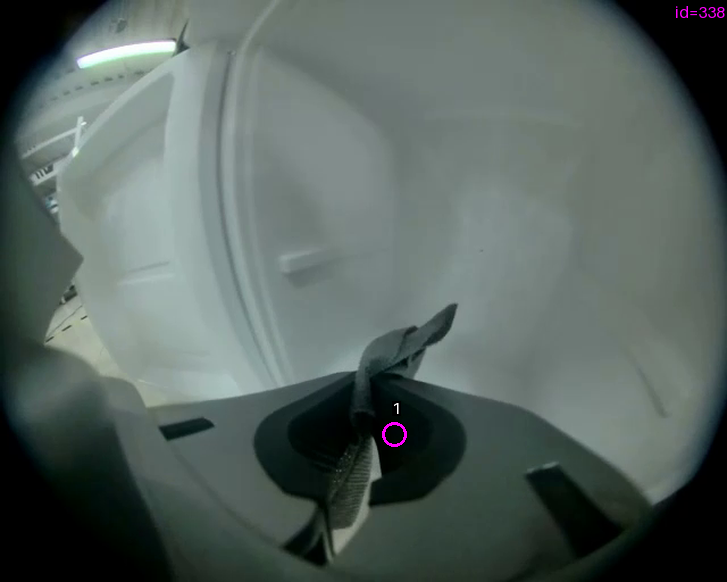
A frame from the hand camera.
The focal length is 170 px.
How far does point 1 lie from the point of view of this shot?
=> approximately 61 millimeters
